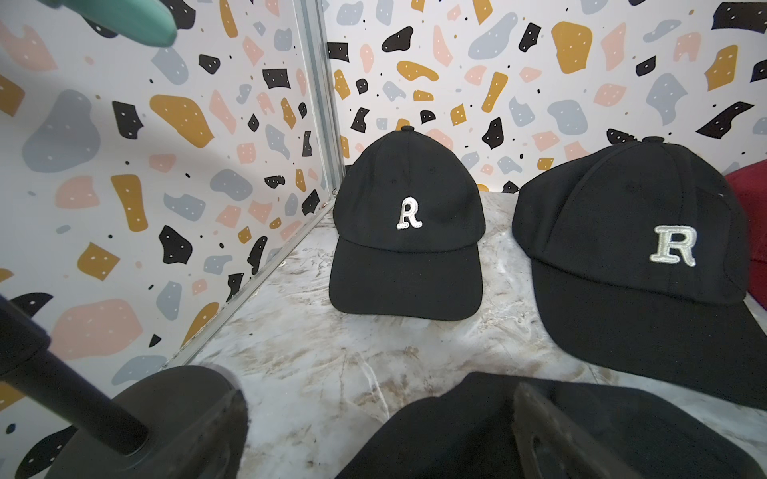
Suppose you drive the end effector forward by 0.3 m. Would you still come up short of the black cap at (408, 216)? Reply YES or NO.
NO.
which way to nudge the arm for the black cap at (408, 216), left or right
right
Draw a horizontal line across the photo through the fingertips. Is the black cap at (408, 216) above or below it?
Above.
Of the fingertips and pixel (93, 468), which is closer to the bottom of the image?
Pixel (93, 468).
